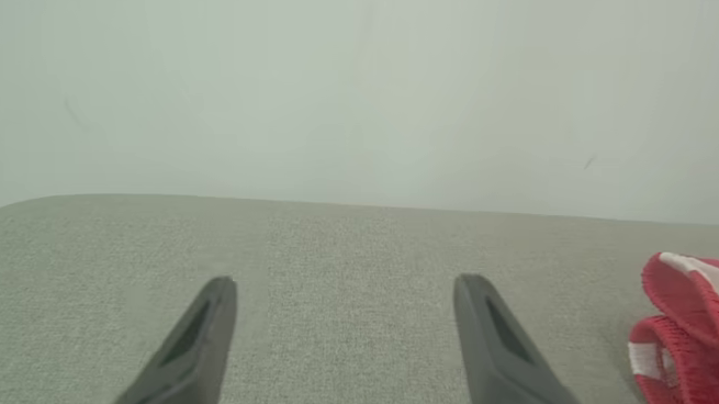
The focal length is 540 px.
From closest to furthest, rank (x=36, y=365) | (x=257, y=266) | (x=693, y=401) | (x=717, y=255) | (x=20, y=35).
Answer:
1. (x=693, y=401)
2. (x=36, y=365)
3. (x=257, y=266)
4. (x=717, y=255)
5. (x=20, y=35)

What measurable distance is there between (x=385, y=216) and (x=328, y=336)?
0.555 ft

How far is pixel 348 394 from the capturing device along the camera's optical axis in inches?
9.63

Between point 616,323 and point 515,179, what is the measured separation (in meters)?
0.36

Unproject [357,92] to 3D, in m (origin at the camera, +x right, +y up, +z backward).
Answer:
(-0.002, 0.121, -0.616)

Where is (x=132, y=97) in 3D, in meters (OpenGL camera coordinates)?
(-0.254, 0.117, -0.605)

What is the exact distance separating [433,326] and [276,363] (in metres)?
0.09

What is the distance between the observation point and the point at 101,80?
59.7 centimetres

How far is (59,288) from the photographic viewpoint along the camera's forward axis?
1.056ft

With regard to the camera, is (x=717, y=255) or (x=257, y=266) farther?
(x=717, y=255)

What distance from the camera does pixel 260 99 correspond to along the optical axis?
614 mm

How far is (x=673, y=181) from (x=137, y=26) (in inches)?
25.35

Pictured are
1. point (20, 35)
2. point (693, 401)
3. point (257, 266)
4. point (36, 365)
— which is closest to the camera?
point (693, 401)

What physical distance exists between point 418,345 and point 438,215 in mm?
183

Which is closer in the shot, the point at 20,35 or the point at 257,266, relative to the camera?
the point at 257,266

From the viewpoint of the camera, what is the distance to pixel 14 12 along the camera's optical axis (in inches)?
22.36

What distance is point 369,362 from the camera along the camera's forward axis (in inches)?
10.46

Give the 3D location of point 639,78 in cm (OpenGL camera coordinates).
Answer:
(31.1, 13.6, -61.8)

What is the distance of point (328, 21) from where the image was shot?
0.59 m

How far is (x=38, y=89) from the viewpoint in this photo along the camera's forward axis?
59.8 cm

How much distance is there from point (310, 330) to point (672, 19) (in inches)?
21.32

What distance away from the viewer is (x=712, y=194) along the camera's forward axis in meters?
0.67

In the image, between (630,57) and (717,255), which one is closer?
(717,255)
